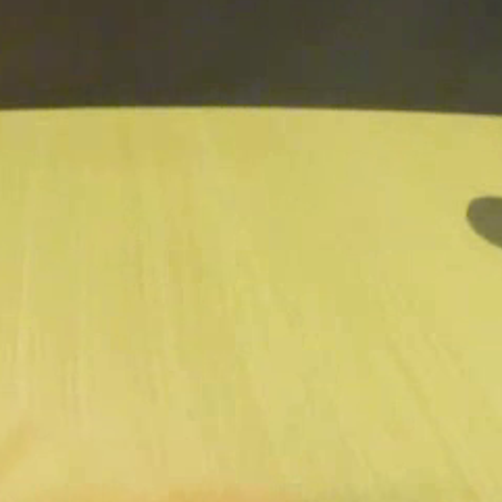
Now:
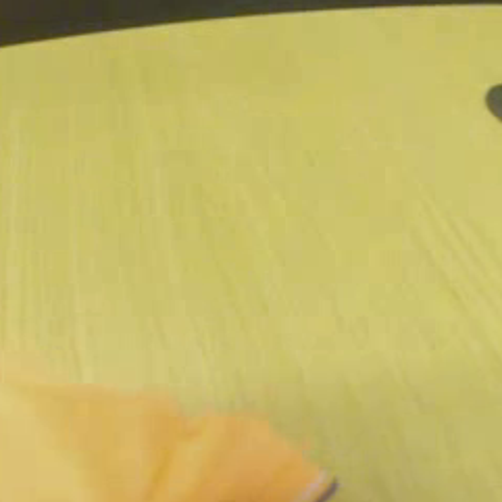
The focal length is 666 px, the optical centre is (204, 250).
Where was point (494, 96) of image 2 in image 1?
[474, 208]
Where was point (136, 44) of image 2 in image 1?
[152, 124]
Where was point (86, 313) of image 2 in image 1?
[87, 374]
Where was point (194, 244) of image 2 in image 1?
[189, 322]
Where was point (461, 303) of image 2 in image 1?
[420, 396]
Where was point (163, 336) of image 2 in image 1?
[154, 402]
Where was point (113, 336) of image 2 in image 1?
[109, 397]
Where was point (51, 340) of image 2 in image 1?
[53, 395]
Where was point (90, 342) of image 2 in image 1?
[88, 401]
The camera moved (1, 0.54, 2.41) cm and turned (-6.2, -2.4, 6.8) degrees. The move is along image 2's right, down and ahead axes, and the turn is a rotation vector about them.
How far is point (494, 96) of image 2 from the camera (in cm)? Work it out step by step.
Match in image 1: (474, 208)
Lens distortion: too large to triangulate
Depth by eye ≈ 28.1 cm
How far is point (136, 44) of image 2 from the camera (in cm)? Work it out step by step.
Match in image 1: (152, 124)
Lens distortion: too large to triangulate
Depth by eye ≈ 32.2 cm
